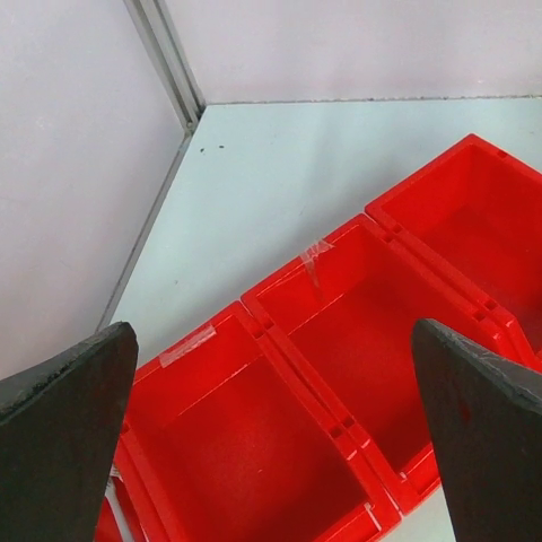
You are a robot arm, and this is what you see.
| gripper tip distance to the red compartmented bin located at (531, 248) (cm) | 33.8 |
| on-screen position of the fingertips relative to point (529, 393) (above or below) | above |
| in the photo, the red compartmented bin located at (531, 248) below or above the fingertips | above |
